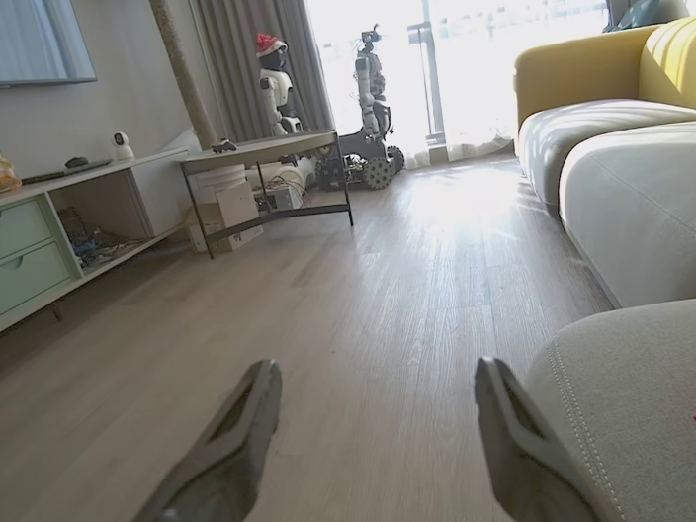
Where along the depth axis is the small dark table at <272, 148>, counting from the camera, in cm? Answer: 229.5 cm
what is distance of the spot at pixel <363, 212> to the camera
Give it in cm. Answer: 274.2 cm
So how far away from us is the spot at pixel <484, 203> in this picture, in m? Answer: 2.419 m
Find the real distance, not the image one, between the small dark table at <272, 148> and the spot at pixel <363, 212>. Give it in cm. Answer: 66.4 cm
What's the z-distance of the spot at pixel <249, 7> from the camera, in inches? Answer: 142.8 in
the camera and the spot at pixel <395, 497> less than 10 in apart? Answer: no
